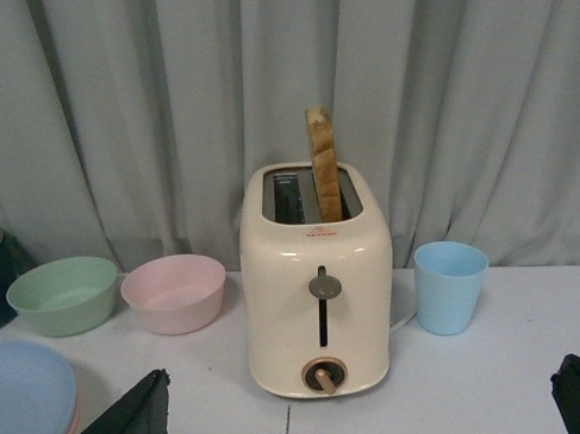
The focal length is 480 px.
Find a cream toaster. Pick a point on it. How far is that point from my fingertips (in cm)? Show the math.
Where the fingertips would meet: at (341, 372), depth ≈ 10.0 cm
Cream toaster: at (316, 275), depth ≈ 36.8 cm
Ahead = object depth − fingertip depth = 36.8 − 10.0 = 26.8 cm
Right of the fingertips ≈ 0.1 cm
Down from the fingertips ≈ -1.5 cm
Distance = √(ahead² + right² + down²) = √(26.8² + 0.1² + (-1.5)²) = 26.8 cm
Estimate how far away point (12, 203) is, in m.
0.559
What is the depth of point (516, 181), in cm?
55.3
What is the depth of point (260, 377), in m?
0.430
